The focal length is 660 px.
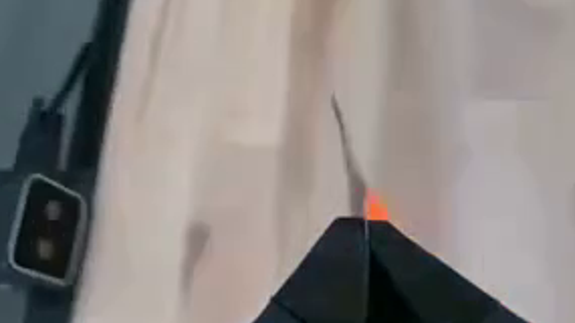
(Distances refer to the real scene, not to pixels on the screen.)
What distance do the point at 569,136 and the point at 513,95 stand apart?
0.031 m

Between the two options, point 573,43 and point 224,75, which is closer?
point 573,43

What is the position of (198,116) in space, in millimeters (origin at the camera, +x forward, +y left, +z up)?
(337, 45, 24)

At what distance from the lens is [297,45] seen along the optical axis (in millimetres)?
338

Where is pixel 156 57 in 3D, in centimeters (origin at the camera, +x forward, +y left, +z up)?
(35.7, 7.1, 5.7)

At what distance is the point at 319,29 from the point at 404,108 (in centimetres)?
6.4

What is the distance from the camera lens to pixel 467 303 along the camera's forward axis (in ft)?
0.244

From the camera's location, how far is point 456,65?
0.312 metres

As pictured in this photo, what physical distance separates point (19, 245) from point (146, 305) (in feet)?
0.210

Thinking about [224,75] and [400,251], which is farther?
[224,75]

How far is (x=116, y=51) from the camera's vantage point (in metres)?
0.364

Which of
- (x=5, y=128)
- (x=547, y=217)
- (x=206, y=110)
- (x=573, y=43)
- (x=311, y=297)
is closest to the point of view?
(x=311, y=297)

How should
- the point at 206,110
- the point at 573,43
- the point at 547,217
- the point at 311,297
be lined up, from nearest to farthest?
the point at 311,297 < the point at 547,217 < the point at 573,43 < the point at 206,110

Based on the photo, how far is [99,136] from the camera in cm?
34.6

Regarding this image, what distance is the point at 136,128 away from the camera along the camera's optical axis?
13.51 inches

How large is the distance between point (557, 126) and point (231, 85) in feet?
0.526

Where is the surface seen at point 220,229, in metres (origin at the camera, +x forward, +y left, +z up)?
(0.312, 0.031, -0.032)

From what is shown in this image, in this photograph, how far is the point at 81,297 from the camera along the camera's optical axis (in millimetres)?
316

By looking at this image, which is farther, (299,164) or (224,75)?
(224,75)

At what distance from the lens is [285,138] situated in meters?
0.321

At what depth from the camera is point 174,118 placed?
340 mm

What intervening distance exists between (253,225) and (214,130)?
2.17 inches

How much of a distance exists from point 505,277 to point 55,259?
7.79 inches
